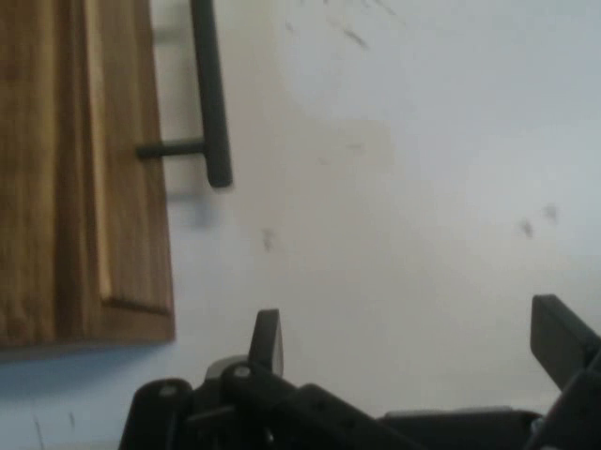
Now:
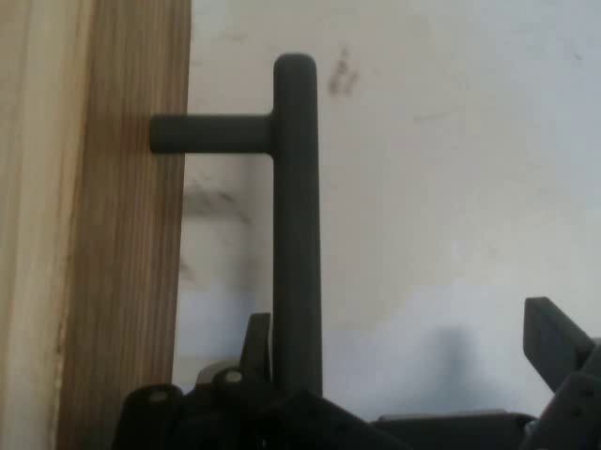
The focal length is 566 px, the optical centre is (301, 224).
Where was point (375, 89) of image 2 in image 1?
out of view
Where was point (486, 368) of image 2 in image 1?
[547, 73]
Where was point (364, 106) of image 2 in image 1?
out of view
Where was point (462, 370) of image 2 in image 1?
[534, 76]
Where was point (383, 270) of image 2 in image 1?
[481, 31]
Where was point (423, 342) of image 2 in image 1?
[510, 65]
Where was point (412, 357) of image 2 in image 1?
[505, 73]
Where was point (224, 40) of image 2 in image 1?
out of view
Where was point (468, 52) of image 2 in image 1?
out of view
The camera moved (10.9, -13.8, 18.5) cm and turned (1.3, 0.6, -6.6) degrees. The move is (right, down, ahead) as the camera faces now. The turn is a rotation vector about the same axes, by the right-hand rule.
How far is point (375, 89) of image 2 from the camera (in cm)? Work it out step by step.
Match in image 1: out of view, so can't triangulate
Estimated depth ≈ 26.7 cm
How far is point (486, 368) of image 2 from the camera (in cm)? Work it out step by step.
Match in image 1: (547, 73)
Lens distortion: small
Corrected for the turn = (547, 73) rotated by (-1.3, -0.6, 6.6) degrees = (554, 116)
Disparity in y = 116 - 368 = -252 px
Pixels from centre = 116 - 224 = -108 px
Depth = (focal length · move down - pixels from centre · move ahead) / disparity = (566 · (-13.8) - (-108) · 18.5) / (-252) = (-7810.8 - (-1998)) / (-252) = -5812.8 / (-252) = 23.1 cm
